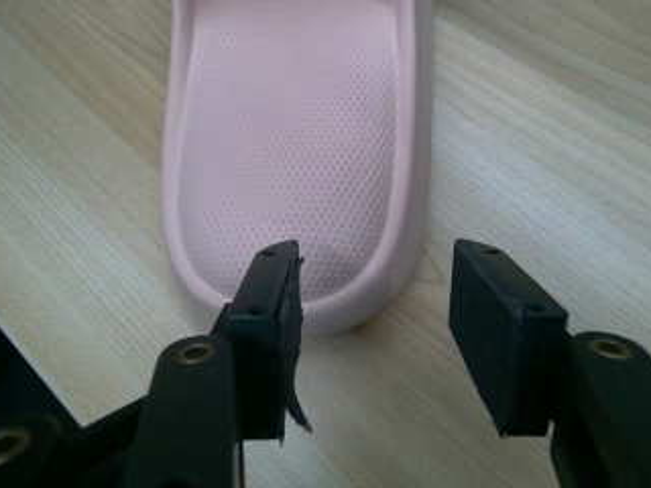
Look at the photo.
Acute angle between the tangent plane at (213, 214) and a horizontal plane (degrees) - 12°
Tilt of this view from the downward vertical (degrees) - 16°
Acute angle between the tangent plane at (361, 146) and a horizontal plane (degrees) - 14°
